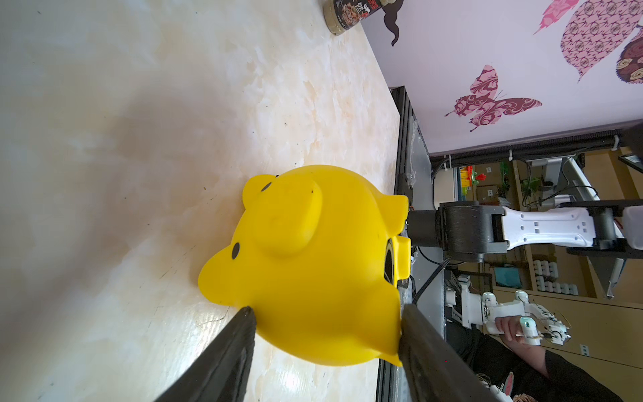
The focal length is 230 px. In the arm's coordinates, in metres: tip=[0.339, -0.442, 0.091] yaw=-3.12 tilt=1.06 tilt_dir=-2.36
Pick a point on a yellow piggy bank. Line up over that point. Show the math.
Yellow piggy bank: at (311, 257)
Going straight down, the gripper lands at: (323, 320)
Gap right in the picture ≈ -0.003 m
Gap up in the picture ≈ 0.024 m
Picture right, in the arm's axes = (cos(yaw), sin(yaw)) = (cos(-3.12), sin(-3.12)) = (-1.000, -0.022)
Picture up, in the arm's axes = (-sin(yaw), cos(yaw)) = (0.022, -1.000)
Move = gap right × picture right + gap up × picture up = -0.003 × (-1.000, -0.022) + 0.024 × (0.022, -1.000) = (0.004, -0.024) m
Target = tip + move = (0.339, -0.442) + (0.004, -0.024) = (0.343, -0.466) m
Length of the move = √(0.004² + (-0.024)²) = 0.024 m
Lined up to begin with (within 0.02 m)? 0.024 ≥ 0.02, so no
